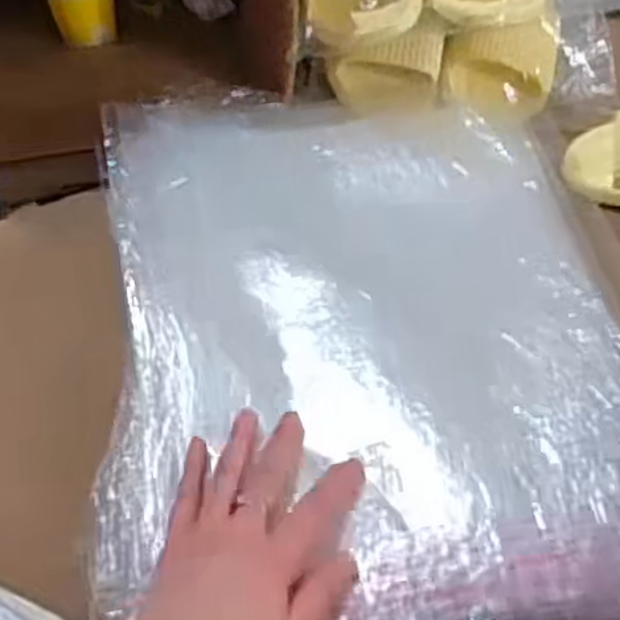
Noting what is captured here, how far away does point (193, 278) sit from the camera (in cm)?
58.0

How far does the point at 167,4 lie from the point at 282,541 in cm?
58.2

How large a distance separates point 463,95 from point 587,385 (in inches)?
11.80

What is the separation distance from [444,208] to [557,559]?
0.871ft

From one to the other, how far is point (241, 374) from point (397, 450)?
10.9cm

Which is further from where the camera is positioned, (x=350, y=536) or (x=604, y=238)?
(x=604, y=238)

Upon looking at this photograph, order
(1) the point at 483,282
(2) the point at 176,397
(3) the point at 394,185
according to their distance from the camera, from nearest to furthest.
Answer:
(2) the point at 176,397 → (1) the point at 483,282 → (3) the point at 394,185

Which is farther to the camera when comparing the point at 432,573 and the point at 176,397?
the point at 176,397

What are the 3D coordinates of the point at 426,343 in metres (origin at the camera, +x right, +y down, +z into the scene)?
(0.077, 0.021, 0.562)

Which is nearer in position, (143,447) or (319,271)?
(143,447)

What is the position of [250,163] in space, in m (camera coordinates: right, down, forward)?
(-0.046, -0.114, 0.641)

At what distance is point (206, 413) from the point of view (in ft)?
1.728

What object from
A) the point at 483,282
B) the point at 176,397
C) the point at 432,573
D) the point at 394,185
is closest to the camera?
the point at 432,573

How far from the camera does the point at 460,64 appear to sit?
72.0 centimetres

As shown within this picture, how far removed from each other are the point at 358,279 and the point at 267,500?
7.02 inches

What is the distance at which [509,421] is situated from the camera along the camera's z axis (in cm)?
52.2

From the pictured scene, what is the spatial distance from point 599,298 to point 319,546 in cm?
25.6

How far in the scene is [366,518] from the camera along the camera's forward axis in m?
0.492

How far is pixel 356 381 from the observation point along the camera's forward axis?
0.547 metres

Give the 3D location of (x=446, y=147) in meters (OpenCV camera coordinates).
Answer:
(0.110, -0.131, 0.666)

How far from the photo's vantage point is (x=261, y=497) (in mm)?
485

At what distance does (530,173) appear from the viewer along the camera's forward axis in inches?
25.50

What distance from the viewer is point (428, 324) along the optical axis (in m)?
0.571
